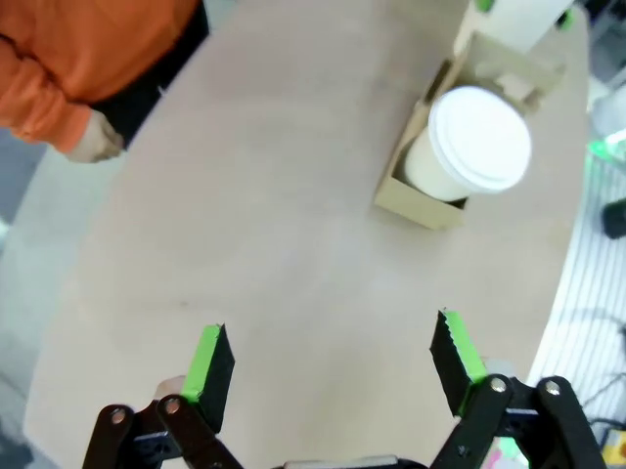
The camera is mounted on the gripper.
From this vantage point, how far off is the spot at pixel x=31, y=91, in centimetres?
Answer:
31.7 centimetres
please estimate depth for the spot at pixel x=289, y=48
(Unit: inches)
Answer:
18.0 inches
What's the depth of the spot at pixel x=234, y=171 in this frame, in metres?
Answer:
0.423 metres
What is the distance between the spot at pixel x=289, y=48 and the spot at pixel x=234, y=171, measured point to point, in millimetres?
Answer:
203 millimetres
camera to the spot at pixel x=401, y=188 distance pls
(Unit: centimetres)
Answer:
33.9 centimetres
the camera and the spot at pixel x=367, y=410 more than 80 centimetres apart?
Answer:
No
